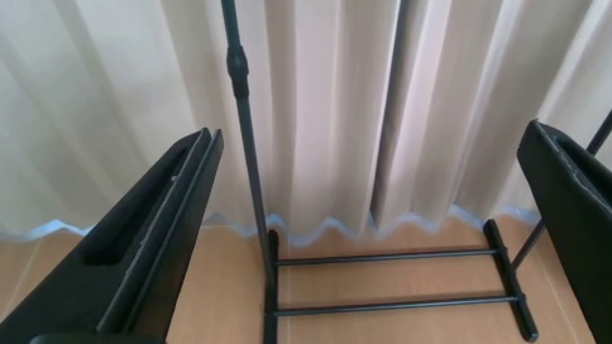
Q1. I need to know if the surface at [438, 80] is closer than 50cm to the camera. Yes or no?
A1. no

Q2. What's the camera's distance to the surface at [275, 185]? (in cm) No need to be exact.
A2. 128

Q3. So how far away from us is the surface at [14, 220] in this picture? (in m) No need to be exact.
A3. 1.41

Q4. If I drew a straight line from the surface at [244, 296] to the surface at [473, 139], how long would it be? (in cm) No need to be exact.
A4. 85

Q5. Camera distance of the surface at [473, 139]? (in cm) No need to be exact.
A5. 122

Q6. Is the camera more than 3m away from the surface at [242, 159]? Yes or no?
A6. no

